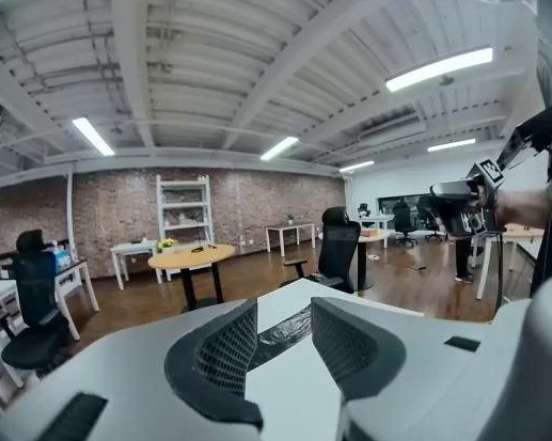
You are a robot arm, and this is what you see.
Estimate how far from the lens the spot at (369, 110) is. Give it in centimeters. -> The camera is 210.8 centimeters from the spot at (369, 110).
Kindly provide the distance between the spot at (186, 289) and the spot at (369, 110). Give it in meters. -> I get 3.637 meters.
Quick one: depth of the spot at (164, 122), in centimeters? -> Somewhere near 186.8 centimeters.
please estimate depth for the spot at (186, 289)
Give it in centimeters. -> About 153.1 centimeters from the camera.
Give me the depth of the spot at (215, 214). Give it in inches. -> Close to 149.3 inches.
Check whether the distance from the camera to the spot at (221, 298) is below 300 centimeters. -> yes
